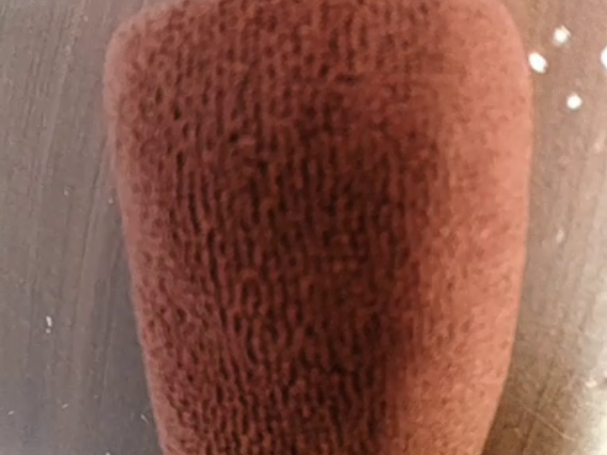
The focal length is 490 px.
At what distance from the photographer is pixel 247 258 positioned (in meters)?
0.056

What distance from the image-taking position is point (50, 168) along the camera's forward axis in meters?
0.135

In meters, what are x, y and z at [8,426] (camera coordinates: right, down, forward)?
(-0.118, 0.079, 0.161)

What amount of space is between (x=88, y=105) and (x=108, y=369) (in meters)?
0.076

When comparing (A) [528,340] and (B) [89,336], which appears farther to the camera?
(B) [89,336]

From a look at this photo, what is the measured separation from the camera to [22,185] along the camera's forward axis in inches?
5.61

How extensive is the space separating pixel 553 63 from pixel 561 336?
5.2cm

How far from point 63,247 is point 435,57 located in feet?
0.395

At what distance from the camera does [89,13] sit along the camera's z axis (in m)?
0.126

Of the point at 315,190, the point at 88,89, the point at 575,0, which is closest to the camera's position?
the point at 315,190

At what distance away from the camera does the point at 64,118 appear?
132 mm

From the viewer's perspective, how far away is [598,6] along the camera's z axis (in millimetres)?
75

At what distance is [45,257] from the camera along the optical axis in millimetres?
139

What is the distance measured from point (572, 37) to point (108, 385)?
14.6cm

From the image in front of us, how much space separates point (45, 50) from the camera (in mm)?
135

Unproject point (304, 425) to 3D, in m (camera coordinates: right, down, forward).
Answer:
(0.000, 0.024, 0.057)

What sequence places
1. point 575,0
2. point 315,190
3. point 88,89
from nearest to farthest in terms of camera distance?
point 315,190, point 575,0, point 88,89

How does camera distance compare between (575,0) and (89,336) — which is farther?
(89,336)

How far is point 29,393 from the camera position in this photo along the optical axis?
150 millimetres

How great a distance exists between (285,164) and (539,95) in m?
0.056

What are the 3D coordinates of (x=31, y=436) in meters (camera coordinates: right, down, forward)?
(-0.103, 0.078, 0.154)

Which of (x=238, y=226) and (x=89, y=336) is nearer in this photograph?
(x=238, y=226)

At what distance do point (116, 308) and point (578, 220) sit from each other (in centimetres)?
11.5
